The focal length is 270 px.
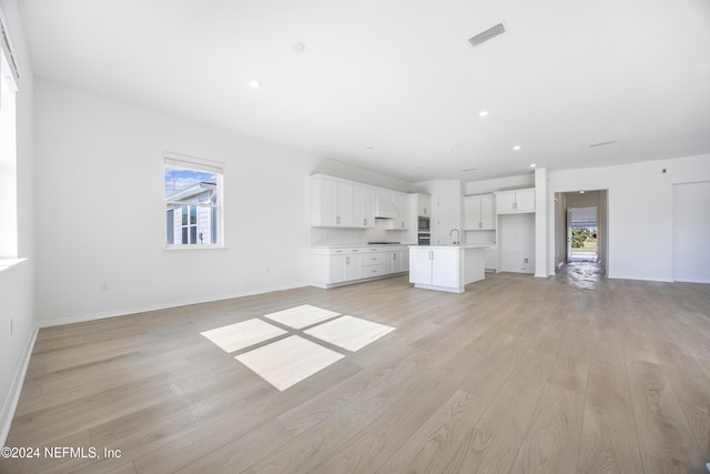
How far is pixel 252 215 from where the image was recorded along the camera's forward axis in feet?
16.0

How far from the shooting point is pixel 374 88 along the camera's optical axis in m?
3.30

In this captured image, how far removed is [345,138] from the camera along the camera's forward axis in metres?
4.97

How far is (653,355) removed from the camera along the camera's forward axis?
7.60ft

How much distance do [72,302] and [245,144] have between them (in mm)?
3203

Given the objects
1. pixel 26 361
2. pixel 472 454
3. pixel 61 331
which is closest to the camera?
pixel 472 454

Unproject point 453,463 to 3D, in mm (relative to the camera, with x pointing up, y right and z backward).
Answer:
(-1008, 437, -1214)

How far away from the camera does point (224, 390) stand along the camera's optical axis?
6.00 feet

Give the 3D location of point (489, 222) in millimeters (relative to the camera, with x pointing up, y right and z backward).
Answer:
(430, 4020, -8125)

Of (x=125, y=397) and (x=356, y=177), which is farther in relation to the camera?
(x=356, y=177)

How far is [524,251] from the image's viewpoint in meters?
7.90

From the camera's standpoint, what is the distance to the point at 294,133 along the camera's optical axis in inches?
186

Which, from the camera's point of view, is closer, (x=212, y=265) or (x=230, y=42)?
(x=230, y=42)

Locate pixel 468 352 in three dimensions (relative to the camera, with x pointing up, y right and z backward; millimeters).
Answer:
(-1021, 1006, -2410)

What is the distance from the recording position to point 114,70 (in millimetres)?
2926

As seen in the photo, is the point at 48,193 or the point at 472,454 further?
the point at 48,193

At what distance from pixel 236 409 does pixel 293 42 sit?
2.95 m

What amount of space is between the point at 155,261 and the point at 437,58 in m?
4.34

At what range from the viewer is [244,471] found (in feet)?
3.84

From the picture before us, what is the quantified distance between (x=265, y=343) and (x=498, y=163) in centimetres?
654

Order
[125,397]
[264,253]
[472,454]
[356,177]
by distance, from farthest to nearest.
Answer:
1. [356,177]
2. [264,253]
3. [125,397]
4. [472,454]

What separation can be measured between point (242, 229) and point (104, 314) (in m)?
2.09

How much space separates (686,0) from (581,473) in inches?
129
